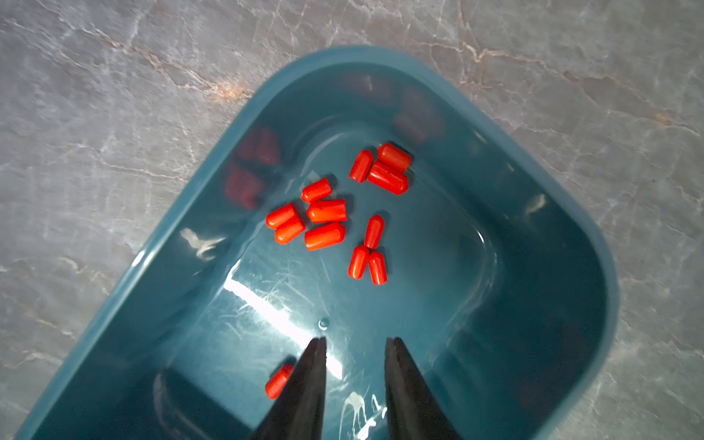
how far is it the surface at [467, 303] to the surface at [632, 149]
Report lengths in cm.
Estimated: 14 centimeters.
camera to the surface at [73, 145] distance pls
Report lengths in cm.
Its depth is about 15 centimeters.
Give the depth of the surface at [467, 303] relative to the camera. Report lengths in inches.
It's about 6 inches away.
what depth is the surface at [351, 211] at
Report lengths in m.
0.15 meters.
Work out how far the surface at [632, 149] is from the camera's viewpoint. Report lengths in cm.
The depth is 16 centimeters.
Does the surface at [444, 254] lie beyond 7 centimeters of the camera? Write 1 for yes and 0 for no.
1
